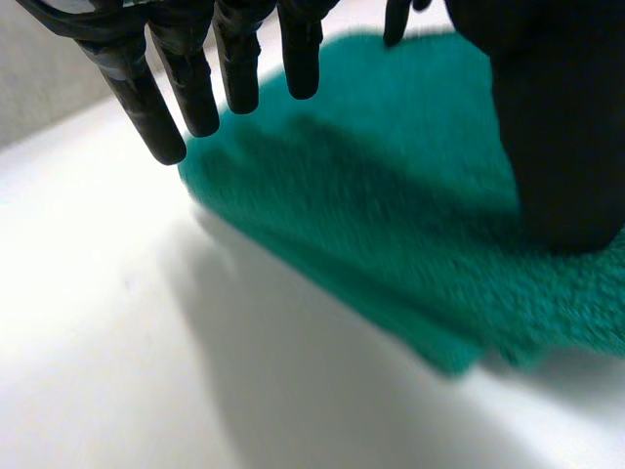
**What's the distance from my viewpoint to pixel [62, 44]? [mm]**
548 mm.

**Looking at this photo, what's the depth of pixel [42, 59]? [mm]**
543 mm.

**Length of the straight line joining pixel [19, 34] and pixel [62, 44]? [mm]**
49 mm.

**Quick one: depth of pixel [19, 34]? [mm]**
520 mm.

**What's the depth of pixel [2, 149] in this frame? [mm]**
554 mm.

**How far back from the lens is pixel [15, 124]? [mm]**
556 mm.

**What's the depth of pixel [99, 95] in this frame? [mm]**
597 mm.

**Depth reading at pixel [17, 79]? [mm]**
538 mm.

